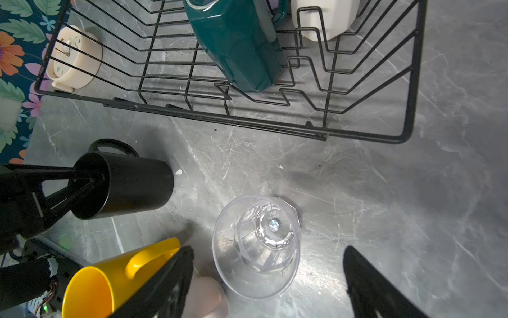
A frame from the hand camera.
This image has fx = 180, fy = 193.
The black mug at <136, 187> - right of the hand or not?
no
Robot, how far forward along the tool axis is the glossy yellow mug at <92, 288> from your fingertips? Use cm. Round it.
approx. 7 centimetres
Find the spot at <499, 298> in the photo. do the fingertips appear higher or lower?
higher
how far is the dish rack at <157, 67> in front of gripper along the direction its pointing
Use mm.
approx. 326 millimetres
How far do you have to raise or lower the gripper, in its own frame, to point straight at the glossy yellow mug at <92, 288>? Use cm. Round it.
15 centimetres down
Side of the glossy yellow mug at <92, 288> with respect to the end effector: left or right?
left
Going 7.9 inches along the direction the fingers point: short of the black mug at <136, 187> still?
no
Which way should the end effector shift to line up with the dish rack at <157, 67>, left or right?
left
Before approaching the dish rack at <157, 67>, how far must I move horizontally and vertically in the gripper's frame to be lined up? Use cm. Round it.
21 centimetres left / 7 centimetres up
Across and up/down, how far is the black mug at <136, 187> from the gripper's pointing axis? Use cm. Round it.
17 centimetres left / 6 centimetres down
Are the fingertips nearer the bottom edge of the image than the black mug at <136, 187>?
yes
